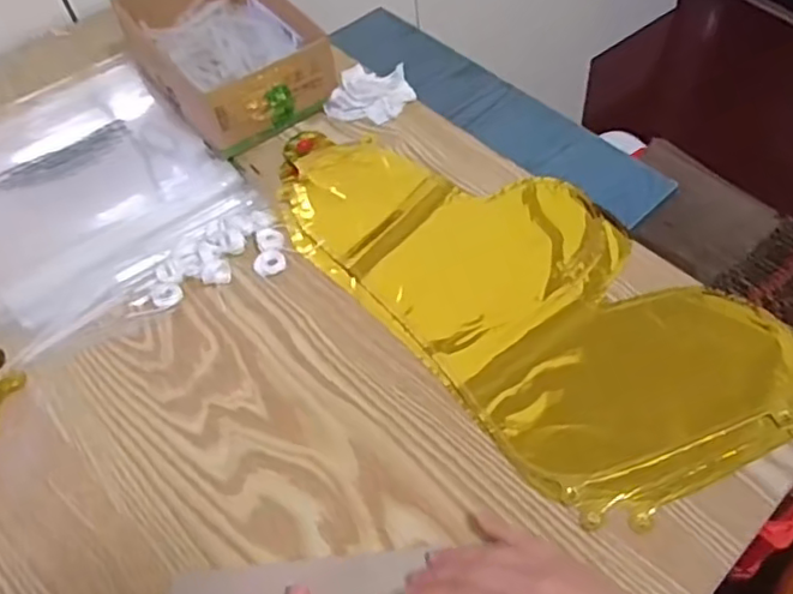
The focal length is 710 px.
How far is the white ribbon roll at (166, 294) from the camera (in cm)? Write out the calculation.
Edge pixels: (149, 295), (183, 295)
Real span ≈ 2.6 cm
Span in the image = 183 - 149 = 34 px
Distance = focal length · real span / span in the image = 710 · 2.6 / 34 = 54.3 cm
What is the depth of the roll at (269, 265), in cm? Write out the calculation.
Edge pixels: (253, 264), (287, 264)
Real span ≈ 2.6 cm
Span in the image = 287 - 253 = 34 px
Distance = focal length · real span / span in the image = 710 · 2.6 / 34 = 54.3 cm
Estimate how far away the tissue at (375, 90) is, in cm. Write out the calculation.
Edge pixels: (328, 99), (417, 97)
Real span ≈ 8.1 cm
Span in the image = √((417 - 328)² + (99 - 97)²) = 89 px
Distance = focal length · real span / span in the image = 710 · 8.1 / 89 = 64.6 cm
